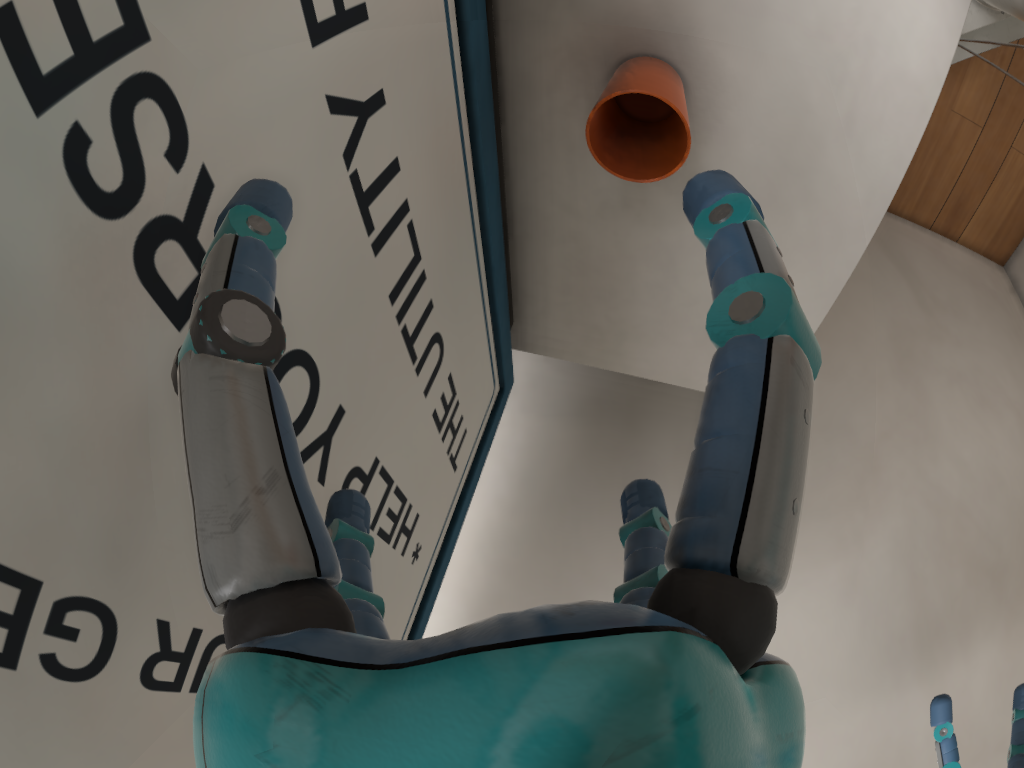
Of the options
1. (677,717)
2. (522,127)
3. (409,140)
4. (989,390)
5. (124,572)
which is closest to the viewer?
(677,717)

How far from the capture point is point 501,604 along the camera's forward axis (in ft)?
1.81

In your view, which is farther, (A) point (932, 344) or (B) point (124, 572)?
(A) point (932, 344)

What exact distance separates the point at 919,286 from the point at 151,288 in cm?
138.6

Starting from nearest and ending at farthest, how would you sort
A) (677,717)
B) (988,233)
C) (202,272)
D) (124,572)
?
(677,717) → (202,272) → (124,572) → (988,233)

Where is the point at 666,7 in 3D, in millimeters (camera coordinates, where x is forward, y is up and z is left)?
(219, 244, -100)

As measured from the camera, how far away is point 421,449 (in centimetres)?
34.5

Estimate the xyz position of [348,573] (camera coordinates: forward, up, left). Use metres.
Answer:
(0.116, -0.053, 0.045)

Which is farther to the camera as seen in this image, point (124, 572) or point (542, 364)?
point (542, 364)

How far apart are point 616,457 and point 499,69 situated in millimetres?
528

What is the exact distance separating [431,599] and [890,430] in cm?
81.2

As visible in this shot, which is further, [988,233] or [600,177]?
[988,233]

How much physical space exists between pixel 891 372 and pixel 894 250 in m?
0.49

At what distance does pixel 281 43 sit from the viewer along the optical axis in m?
0.11

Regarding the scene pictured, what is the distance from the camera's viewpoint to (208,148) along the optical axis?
0.10 m

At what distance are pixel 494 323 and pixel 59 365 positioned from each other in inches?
15.88

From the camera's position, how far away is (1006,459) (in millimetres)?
575

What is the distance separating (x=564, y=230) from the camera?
40.8 cm

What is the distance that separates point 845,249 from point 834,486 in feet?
1.51

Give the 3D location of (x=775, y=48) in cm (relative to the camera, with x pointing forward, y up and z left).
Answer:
(21.4, 22.0, -17.3)

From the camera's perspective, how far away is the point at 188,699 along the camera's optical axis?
125 mm

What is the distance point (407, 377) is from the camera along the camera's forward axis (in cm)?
29.2

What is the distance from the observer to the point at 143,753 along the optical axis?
0.10 m
